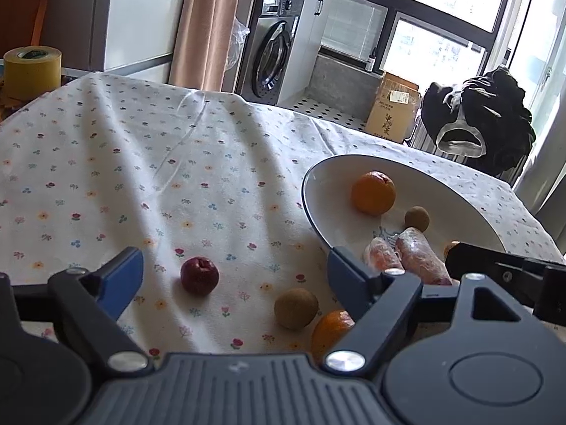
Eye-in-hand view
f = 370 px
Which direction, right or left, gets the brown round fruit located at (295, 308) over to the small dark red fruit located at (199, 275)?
Left.
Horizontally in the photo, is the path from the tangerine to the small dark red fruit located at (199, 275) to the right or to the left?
Left.
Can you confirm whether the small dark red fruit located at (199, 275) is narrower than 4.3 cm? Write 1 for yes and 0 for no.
1
